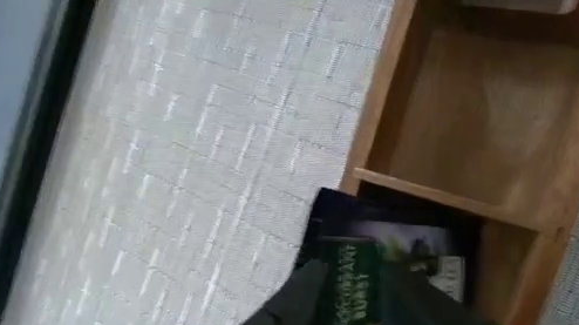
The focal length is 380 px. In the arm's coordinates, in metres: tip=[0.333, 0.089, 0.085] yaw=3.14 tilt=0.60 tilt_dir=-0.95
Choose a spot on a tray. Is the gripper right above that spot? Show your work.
Tray: pixel (486, 112)
Going straight down, the gripper lands at: (372, 279)
Offset right in the image ≈ 0.039 m
Offset up in the image ≈ 0.071 m
Image right, in the arm's axes = (cos(yaw), sin(yaw)) = (cos(3.14), sin(3.14)) = (-1.000, 0.002)
Image up, in the arm's axes = (-sin(yaw), cos(yaw)) = (-0.002, -1.000)
Move = offset right × image right + offset up × image up = 0.039 × (-1.000, 0.002) + 0.071 × (-0.002, -1.000) = (-0.039, -0.071) m
Goal = tip + move = (0.333, 0.089) + (-0.039, -0.071) = (0.294, 0.018) m
Length of the move = √((-0.039)² + (-0.071)²) = 0.081 m
Lined up (within 0.02 m)? 0.081 ≥ 0.02, so no
